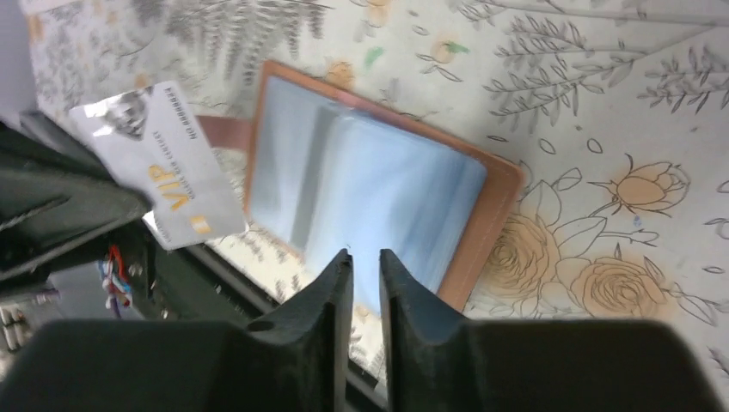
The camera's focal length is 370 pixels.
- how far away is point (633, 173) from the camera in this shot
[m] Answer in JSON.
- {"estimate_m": 0.124}
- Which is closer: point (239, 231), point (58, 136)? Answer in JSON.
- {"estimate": "point (239, 231)"}
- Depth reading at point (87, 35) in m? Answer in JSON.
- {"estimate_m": 0.354}
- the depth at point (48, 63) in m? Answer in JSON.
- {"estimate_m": 0.432}
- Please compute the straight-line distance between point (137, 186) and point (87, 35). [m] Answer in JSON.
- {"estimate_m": 0.273}
